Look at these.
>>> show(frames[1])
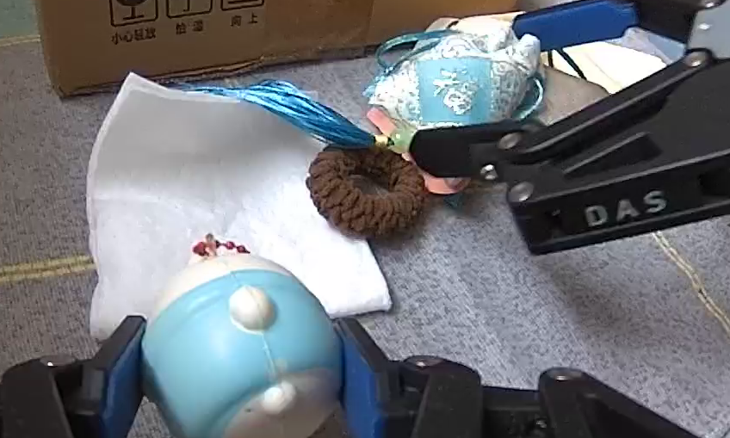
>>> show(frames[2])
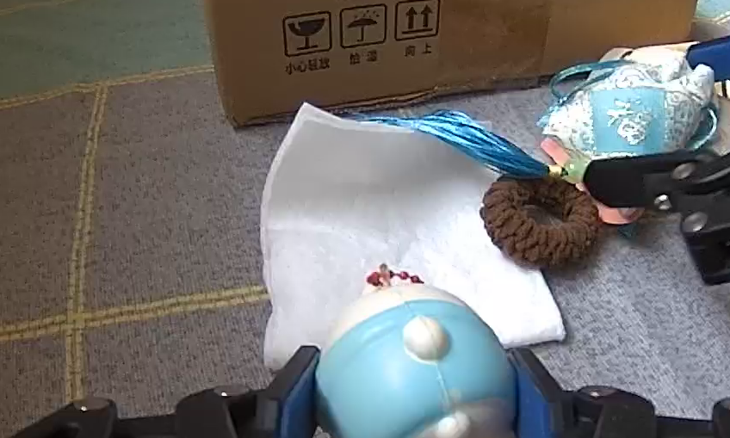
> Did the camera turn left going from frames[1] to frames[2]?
yes
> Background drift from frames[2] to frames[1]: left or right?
left
